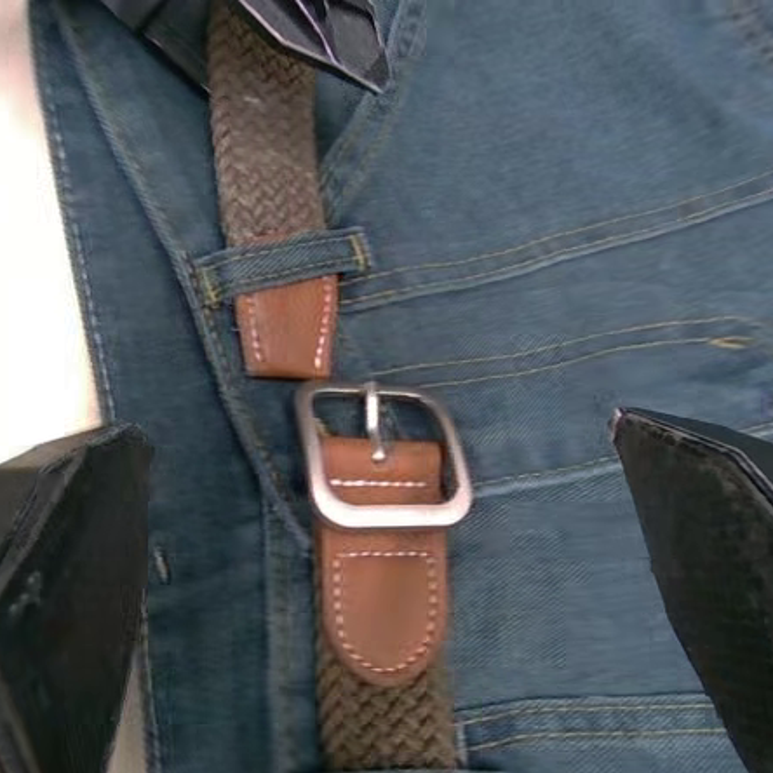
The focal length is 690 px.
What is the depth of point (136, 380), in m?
0.16
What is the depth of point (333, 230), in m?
0.18
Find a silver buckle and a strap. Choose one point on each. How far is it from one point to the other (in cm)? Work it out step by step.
Silver buckle: pixel (345, 514), depth ≈ 14.2 cm
Strap: pixel (263, 91), depth ≈ 18.4 cm
Gap in the image plane ≈ 11.0 cm
Depth gap = 18.4 - 14.2 = 4.2 cm
Straight-line distance = √(gap in the image plane² + depth gap²) = √(11.0² + 4.2²) = 11.8 cm
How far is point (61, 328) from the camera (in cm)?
17.3
